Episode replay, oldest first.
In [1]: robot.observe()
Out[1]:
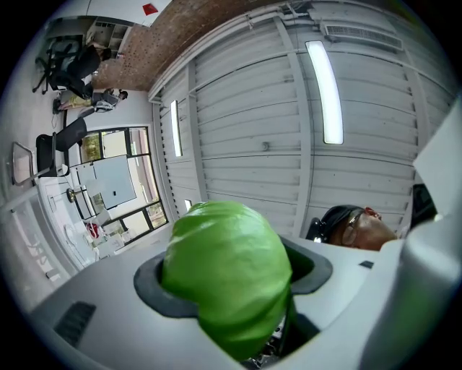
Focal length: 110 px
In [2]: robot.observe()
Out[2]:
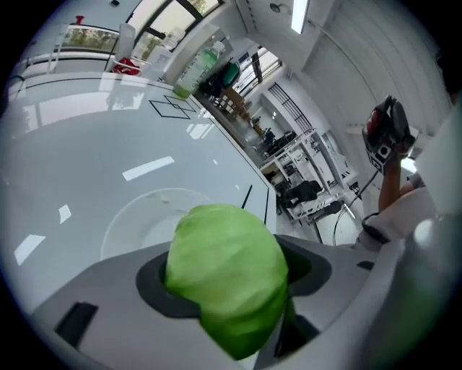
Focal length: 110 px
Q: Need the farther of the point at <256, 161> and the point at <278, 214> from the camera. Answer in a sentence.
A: Between the point at <278, 214> and the point at <256, 161>, the one that lies farther from the camera is the point at <256, 161>.
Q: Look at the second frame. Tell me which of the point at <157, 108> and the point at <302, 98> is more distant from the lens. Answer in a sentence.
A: As for the point at <157, 108> and the point at <302, 98>, the farther away is the point at <302, 98>.
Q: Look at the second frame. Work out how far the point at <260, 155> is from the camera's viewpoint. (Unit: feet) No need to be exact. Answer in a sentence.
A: The photo places the point at <260, 155> at a depth of 12 ft.
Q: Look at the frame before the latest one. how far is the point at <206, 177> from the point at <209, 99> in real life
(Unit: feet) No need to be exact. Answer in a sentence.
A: The point at <209, 99> and the point at <206, 177> are 5 ft apart.
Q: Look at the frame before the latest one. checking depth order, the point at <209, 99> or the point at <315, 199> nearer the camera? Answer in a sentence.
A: Of the point at <315, 199> and the point at <209, 99>, the one nearer the lens is the point at <315, 199>.
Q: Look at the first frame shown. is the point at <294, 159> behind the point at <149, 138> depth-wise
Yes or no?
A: no
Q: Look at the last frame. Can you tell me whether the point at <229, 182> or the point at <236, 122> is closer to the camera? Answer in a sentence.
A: Looking at the point at <229, 182> and the point at <236, 122>, what sits nearer the lens is the point at <229, 182>.
